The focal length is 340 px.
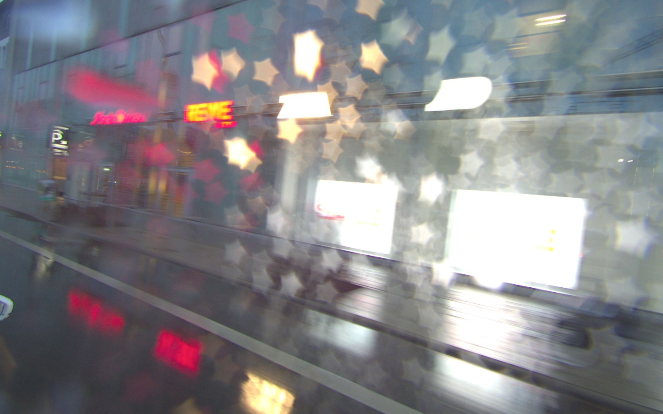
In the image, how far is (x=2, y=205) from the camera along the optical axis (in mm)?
14383

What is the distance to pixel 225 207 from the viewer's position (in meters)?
13.9

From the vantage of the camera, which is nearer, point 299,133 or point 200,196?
point 299,133

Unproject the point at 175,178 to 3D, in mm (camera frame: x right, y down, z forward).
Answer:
(-7306, -1701, 15807)

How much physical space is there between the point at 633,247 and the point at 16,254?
1226 cm

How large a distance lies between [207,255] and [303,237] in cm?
490

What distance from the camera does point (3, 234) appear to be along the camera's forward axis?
8267 mm

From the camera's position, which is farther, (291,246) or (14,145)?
(14,145)

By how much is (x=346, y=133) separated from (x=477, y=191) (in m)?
4.92

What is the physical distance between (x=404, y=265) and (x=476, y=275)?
200 centimetres

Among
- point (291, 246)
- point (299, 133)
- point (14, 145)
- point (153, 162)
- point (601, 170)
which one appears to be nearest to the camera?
point (601, 170)

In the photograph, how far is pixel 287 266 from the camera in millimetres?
6199

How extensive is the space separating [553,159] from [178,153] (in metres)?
14.8

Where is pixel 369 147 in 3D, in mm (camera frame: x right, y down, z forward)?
(820, -1488, 7607)

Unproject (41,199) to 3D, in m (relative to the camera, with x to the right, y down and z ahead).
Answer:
(-12.34, -0.68, 14.40)

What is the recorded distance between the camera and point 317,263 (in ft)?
22.4

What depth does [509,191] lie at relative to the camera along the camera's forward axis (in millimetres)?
9382

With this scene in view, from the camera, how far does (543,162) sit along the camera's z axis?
7932mm

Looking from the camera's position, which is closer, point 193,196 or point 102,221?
point 102,221

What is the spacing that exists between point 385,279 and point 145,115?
49.8 ft

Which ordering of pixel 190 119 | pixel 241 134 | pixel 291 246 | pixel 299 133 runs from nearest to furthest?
pixel 291 246 < pixel 299 133 < pixel 241 134 < pixel 190 119

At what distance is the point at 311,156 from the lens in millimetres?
13111

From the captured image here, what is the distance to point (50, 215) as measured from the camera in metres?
12.8
